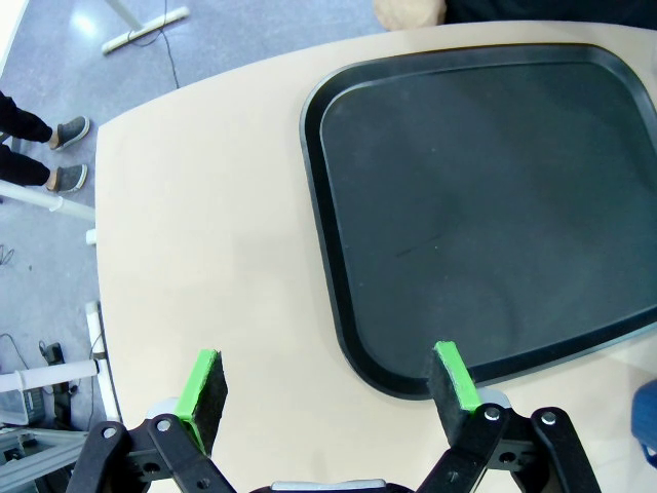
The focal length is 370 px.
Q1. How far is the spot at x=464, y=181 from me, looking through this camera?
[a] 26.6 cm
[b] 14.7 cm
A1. [a] 26.6 cm

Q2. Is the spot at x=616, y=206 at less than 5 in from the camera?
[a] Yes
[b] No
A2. [b] No

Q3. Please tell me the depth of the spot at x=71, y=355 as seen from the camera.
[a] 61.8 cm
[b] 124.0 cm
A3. [b] 124.0 cm

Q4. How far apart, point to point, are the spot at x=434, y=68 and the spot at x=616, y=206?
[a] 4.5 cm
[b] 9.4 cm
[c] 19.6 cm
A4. [c] 19.6 cm

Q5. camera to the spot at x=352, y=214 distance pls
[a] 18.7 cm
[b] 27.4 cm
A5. [b] 27.4 cm

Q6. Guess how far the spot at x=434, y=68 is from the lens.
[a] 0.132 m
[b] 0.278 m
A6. [b] 0.278 m

